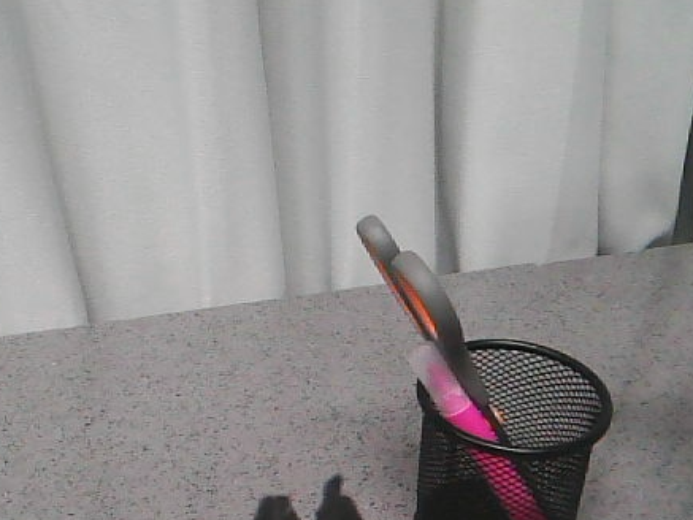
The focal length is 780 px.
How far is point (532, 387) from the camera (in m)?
0.400
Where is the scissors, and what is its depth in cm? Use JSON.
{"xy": [417, 289], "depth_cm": 32.5}
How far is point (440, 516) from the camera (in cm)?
38.7
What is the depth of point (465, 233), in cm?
66.5
